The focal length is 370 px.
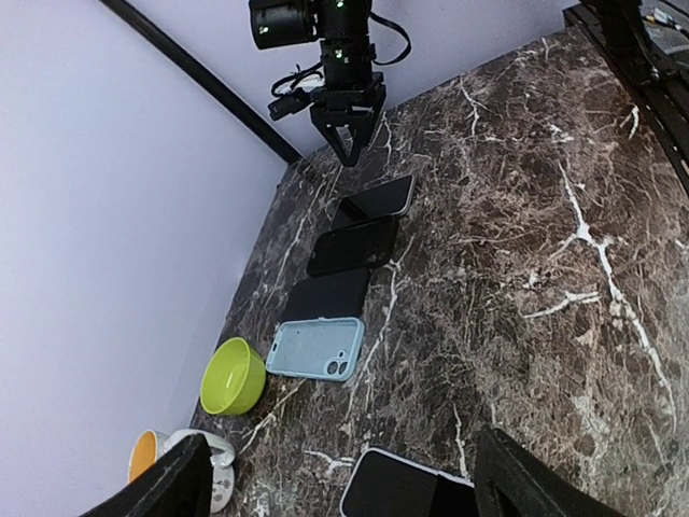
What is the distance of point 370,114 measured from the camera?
0.39 m

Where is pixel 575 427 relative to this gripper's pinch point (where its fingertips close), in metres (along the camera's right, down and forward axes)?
(0.172, 0.068, 0.119)

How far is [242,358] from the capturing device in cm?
50.7

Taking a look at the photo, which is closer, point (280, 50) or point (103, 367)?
point (103, 367)

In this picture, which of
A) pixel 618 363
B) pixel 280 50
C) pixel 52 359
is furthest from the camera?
pixel 280 50

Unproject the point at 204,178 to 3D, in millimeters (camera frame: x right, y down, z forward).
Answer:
(-281, -173, 741)

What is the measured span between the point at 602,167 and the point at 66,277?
74.8cm

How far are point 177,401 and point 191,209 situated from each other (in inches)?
14.67

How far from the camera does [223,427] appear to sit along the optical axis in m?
0.49

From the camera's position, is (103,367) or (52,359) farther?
(103,367)

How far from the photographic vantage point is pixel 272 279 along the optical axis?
2.046 feet

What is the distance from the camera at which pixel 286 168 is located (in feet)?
3.09

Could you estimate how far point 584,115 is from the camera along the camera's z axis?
0.35 meters

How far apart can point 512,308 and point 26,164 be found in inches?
28.96

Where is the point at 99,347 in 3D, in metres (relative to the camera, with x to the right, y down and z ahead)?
(-0.387, 0.144, 0.509)

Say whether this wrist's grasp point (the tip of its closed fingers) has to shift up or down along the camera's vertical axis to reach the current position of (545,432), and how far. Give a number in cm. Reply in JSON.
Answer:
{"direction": "down", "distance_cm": 7.5}

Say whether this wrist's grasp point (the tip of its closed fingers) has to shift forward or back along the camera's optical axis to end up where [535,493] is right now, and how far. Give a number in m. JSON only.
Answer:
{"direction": "back", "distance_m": 0.035}

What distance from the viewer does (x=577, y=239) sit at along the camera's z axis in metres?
0.29

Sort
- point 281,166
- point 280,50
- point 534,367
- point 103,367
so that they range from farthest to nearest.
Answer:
point 281,166
point 280,50
point 103,367
point 534,367

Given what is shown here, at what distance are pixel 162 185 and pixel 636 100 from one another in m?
0.78

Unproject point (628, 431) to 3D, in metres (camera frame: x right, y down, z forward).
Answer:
(0.203, 0.119, 0.181)

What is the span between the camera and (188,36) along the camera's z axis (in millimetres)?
699

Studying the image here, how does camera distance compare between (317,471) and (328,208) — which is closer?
(317,471)

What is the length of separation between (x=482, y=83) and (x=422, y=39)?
0.587 ft

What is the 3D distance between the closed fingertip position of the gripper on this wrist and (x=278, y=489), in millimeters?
343

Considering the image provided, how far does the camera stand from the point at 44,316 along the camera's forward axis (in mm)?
451

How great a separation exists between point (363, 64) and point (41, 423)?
2.199 ft
